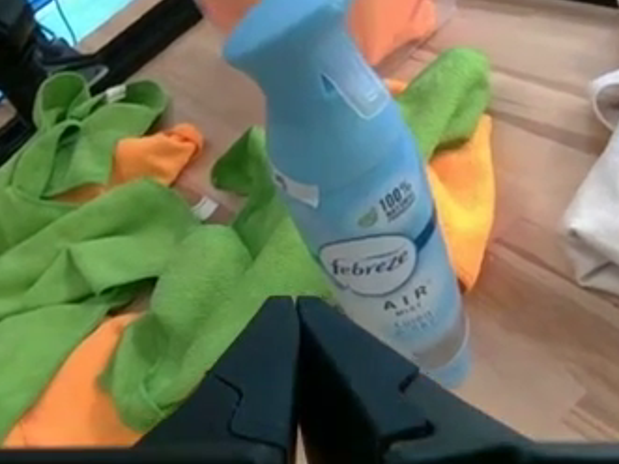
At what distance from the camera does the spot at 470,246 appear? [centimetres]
35.2 cm
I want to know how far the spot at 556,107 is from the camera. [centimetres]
45.3 cm
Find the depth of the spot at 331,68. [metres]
0.194 m
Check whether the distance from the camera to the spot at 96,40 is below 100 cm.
Yep
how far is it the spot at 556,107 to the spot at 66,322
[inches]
15.5 in
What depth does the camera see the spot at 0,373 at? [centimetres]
41.1 cm
